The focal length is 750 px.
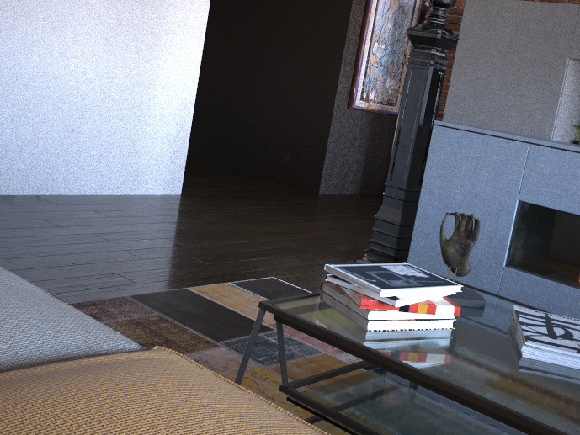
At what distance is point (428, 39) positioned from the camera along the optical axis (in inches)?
142

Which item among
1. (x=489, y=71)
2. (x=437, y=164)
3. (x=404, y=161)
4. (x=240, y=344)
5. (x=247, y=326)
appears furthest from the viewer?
(x=489, y=71)

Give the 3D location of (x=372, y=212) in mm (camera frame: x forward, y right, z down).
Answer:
(5878, 653, -40)

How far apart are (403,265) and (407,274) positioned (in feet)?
0.30

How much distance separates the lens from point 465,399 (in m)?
1.34

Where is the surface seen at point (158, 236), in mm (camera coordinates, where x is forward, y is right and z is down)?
(3920, -678, 94)

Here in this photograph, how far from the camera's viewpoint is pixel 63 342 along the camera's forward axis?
1417mm

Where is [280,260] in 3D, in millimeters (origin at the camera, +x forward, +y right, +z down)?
(3830, -46, 218)

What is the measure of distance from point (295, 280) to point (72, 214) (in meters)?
1.36

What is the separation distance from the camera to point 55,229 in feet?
12.2

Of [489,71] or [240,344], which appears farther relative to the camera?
[489,71]

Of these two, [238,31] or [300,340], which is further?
[238,31]

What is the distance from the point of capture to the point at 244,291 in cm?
315

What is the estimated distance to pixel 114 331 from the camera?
1531mm

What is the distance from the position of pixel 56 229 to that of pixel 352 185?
3433mm

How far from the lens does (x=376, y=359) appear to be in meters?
1.47

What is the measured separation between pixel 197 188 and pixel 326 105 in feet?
4.57

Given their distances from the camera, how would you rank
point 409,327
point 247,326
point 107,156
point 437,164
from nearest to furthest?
point 409,327 < point 247,326 < point 437,164 < point 107,156

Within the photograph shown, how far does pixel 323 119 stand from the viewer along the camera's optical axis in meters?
6.30

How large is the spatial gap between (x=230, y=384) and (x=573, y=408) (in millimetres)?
625

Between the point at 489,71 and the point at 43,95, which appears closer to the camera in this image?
the point at 43,95

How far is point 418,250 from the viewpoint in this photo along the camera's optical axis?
351 centimetres

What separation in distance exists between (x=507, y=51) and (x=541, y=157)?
2779mm
